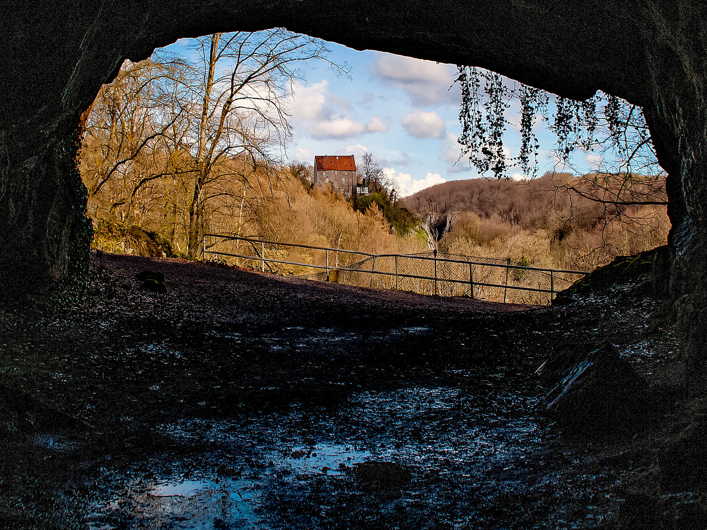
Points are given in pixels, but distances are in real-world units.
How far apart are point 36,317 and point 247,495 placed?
402 centimetres

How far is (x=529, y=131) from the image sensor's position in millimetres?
7308

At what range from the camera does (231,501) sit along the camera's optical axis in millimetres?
3205

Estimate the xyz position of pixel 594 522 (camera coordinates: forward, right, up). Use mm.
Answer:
(2853, 1266, -1353)

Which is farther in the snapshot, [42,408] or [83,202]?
[83,202]

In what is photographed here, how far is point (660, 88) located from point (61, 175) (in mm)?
6113

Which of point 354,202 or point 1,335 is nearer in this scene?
point 1,335

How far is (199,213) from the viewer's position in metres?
16.2

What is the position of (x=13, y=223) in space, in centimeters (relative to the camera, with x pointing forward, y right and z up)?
(555, -338, 41)

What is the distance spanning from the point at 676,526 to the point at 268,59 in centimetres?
1535

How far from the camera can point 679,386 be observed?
4424 millimetres

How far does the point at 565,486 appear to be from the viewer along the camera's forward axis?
10.7 ft

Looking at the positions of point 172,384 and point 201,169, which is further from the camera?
point 201,169

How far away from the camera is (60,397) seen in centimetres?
462

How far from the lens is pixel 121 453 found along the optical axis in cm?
378

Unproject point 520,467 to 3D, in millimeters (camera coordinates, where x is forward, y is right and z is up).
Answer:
(3597, 1101, -1337)

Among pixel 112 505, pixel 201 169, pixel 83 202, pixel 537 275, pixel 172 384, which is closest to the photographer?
pixel 112 505

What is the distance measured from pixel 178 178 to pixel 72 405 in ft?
42.6

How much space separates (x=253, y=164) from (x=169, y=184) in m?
2.59

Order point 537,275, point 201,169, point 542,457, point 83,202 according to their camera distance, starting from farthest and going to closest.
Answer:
point 537,275, point 201,169, point 83,202, point 542,457

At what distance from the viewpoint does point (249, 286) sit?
36.8ft

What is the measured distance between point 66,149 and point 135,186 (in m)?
10.5

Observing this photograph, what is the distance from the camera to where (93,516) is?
3042 mm
